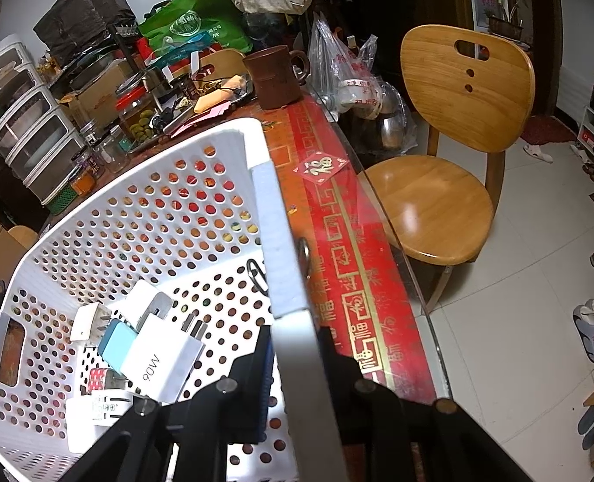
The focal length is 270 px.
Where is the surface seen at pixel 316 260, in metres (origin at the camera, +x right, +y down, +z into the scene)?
(0.017, 0.017, 0.239)

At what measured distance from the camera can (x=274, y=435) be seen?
0.150 m

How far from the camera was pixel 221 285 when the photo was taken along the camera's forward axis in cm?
23.0

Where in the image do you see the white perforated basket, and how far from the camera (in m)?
(155, 209), 0.199 m

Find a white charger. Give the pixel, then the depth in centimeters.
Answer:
(160, 358), 16.8 centimeters

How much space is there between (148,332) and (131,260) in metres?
0.082

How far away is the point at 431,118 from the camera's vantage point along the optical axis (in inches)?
28.23

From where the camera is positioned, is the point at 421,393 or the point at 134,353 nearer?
the point at 421,393

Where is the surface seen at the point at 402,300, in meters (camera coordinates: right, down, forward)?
(0.082, 0.045, 0.194)

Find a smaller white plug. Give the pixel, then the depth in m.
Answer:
(88, 323), 0.219 m

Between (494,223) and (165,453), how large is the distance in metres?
1.397

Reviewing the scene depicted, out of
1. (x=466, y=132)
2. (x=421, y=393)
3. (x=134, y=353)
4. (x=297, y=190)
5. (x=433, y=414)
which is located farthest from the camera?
(x=466, y=132)

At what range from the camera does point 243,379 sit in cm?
7.8

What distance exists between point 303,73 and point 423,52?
42.8 centimetres

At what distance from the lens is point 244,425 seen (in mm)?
61

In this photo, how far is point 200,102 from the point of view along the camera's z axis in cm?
52.7

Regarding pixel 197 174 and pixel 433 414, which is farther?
pixel 197 174

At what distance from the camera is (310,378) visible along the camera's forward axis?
2.43 inches

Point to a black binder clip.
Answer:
(257, 275)

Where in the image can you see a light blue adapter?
(118, 342)

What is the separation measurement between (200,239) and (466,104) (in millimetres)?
796

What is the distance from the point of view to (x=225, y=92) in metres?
0.545

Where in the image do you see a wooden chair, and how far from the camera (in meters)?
(466, 119), 0.622 meters
